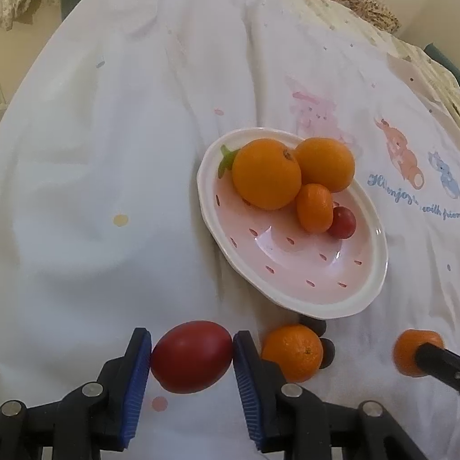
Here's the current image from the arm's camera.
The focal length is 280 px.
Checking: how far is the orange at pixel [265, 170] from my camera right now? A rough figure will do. About 8 in
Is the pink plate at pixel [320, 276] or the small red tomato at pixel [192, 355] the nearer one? The small red tomato
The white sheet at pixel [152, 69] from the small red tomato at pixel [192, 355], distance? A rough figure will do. About 12 in
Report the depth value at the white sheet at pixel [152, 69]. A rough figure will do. About 10 in
